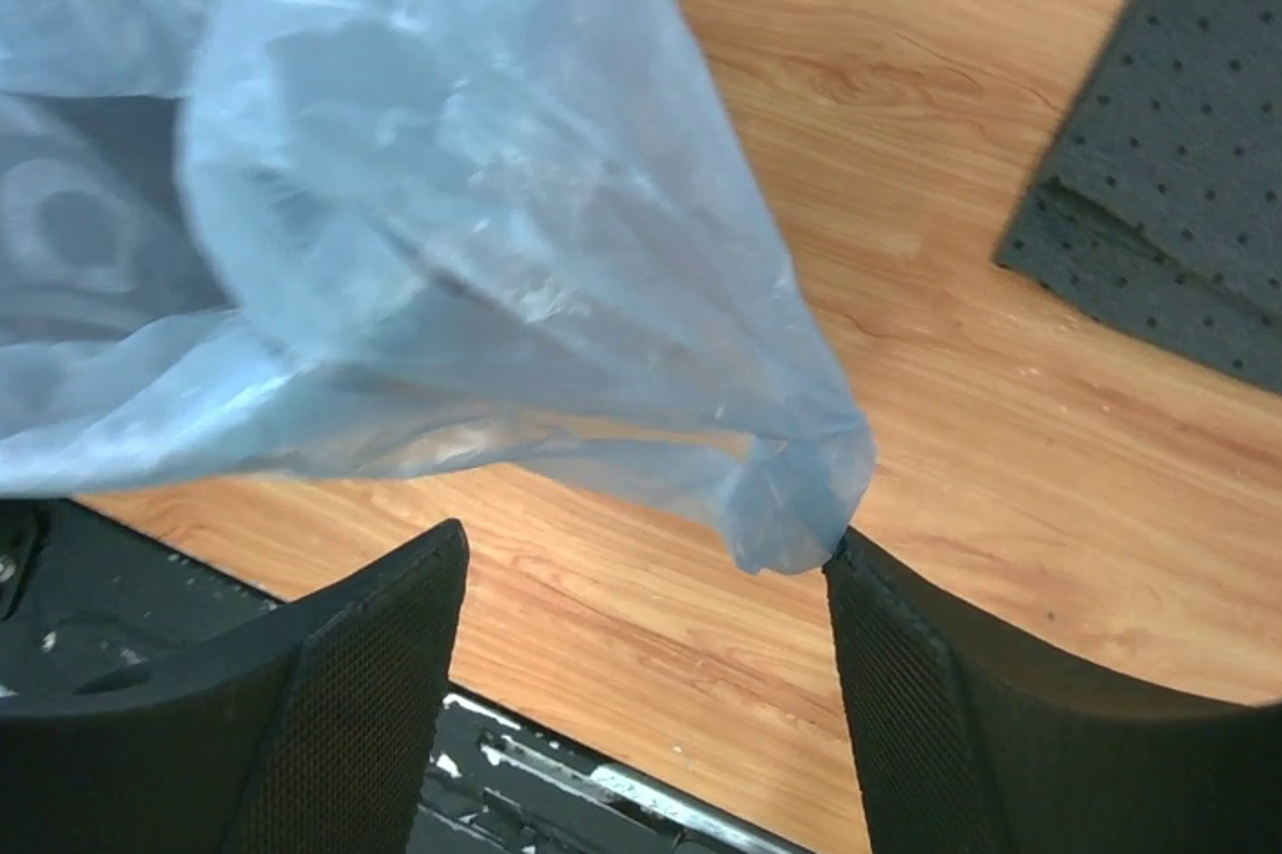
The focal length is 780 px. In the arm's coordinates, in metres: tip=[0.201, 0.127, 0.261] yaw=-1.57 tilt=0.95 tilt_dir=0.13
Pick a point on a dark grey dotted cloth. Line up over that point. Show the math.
Dark grey dotted cloth: pixel (1233, 218)
Where the gripper would land: (752, 505)
Error right in the image ≈ 0.210 m
Error up in the image ≈ 0.125 m
Image right, in the arm's axes = (cos(yaw), sin(yaw)) = (cos(-1.57), sin(-1.57)) = (0.001, -1.000)
Image up, in the arm's axes = (-sin(yaw), cos(yaw)) = (1.000, 0.001)
Move = error right · image right + error up · image up = 0.210 · (0.001, -1.000) + 0.125 · (1.000, 0.001) = (0.125, -0.210) m
Goal = tip + move = (0.201, 0.127) + (0.125, -0.210) = (0.326, -0.083) m
Length of the move = √(0.125² + (-0.210)²) = 0.244 m
Lined up to begin with (within 0.02 m)? 0.244 ≥ 0.02, so no
